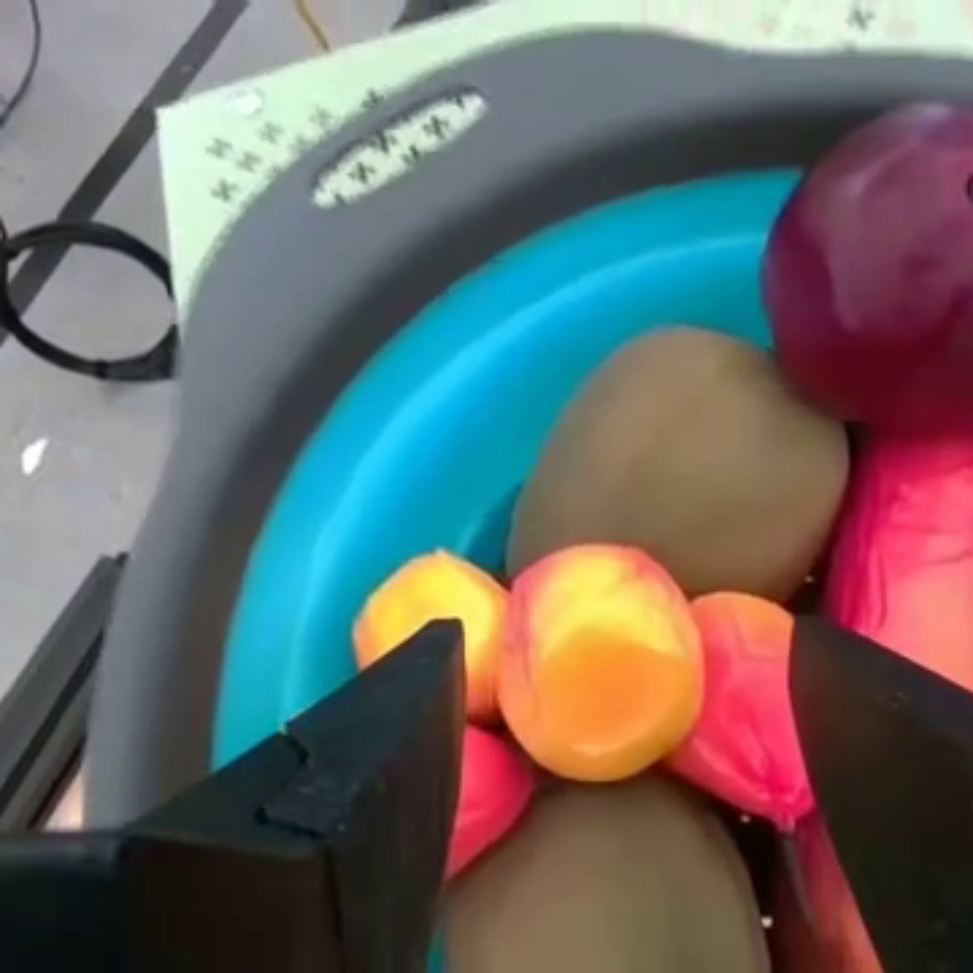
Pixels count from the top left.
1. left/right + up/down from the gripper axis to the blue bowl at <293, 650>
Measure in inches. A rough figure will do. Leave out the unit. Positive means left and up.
[+2, -1]
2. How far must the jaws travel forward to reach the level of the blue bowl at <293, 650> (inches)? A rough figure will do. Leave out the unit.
1
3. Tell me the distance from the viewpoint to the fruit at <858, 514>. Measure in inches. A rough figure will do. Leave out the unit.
6
